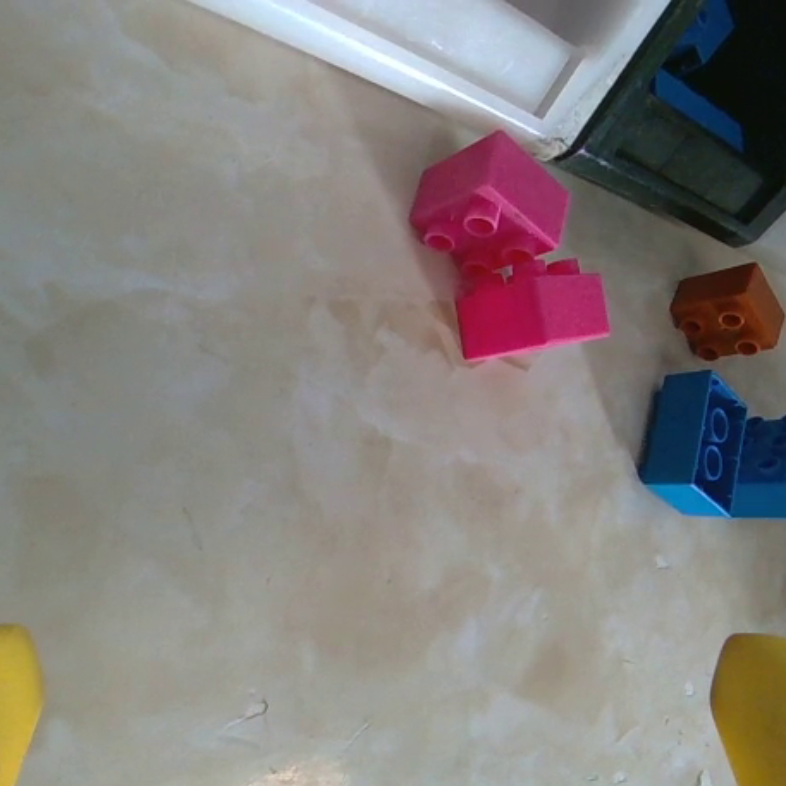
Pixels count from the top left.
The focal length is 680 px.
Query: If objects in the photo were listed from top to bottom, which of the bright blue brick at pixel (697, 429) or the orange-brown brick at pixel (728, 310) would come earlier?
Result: The orange-brown brick.
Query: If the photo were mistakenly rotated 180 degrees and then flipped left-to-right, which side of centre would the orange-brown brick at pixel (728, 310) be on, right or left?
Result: Right.
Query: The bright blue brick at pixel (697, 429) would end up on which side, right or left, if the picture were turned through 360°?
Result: Right.
